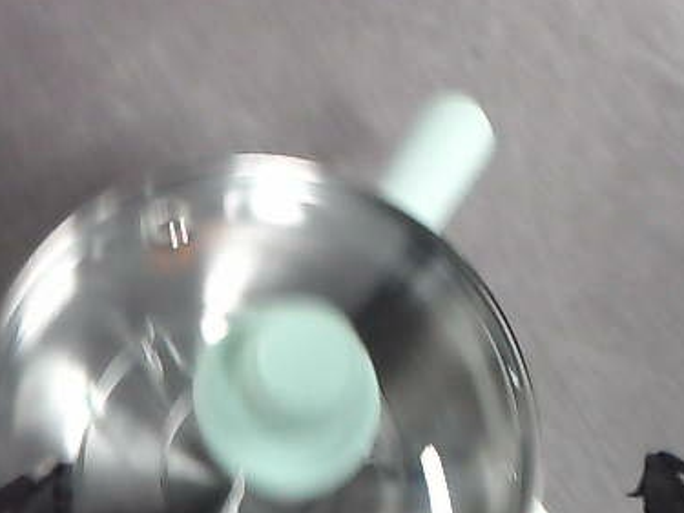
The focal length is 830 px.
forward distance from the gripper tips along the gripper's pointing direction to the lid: 7 cm.
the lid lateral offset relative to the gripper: 2 cm to the left.
